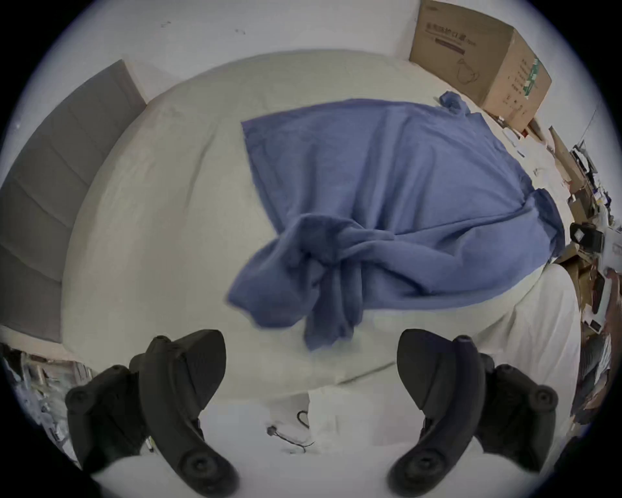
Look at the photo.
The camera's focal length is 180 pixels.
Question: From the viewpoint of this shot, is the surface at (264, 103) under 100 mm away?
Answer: no

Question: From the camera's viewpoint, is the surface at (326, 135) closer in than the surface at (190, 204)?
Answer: no

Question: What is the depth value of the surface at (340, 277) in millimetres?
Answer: 151 mm

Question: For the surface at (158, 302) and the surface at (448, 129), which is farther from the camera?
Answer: the surface at (448, 129)

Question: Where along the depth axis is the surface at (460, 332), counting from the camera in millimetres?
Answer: 125 mm

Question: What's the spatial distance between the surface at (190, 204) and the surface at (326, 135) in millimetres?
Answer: 197 mm

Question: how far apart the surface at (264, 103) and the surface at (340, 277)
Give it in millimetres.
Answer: 348 mm

